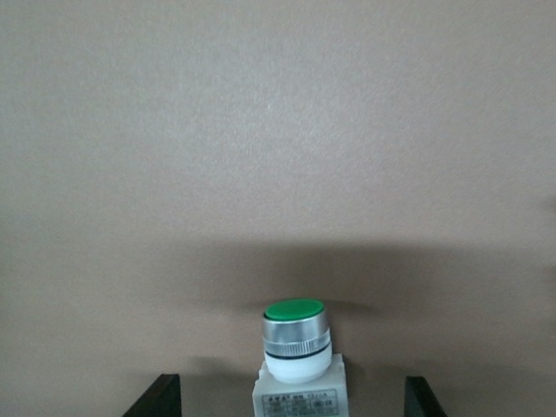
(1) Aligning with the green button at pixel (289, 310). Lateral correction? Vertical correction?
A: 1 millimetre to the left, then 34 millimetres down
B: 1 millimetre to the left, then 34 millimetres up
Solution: B: 1 millimetre to the left, then 34 millimetres up
